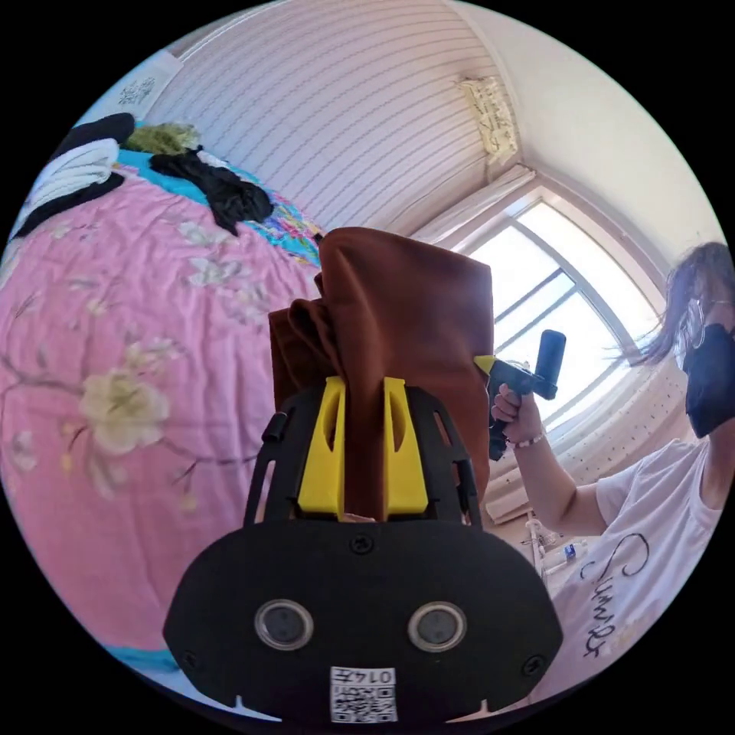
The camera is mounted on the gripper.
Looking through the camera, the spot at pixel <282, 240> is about 29.8in away.
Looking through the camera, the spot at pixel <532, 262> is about 66.6in away.
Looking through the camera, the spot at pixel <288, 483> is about 2.5in away.
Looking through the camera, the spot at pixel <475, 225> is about 71.6in away.
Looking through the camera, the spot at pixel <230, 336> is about 12.0in away.
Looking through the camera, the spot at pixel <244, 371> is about 11.6in away.
